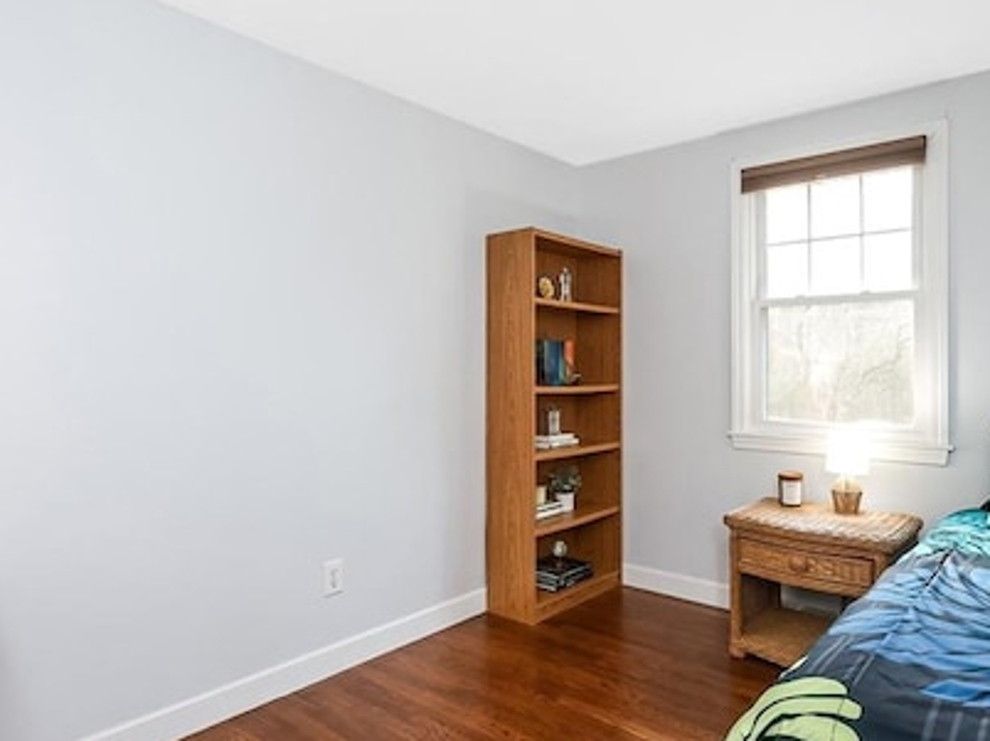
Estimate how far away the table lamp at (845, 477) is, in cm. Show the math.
Endpoints: (848, 427), (848, 515)
Actual size ≈ 37.6 cm
Apparent size = 515 − 427 = 88 px
Focal length ≈ 670 px
Distance from the camera = focal length × actual size / apparent size = 670 × 37.6 / 88 = 286.3 cm
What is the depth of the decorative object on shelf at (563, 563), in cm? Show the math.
Endpoints: (573, 555), (541, 591)
Actual size ≈ 24.5 cm
Apparent size = √((573 − 541)² + (591 − 555)²) = 48 px
Distance from the camera = focal length × actual size / apparent size = 670 × 24.5 / 48 = 342.0 cm
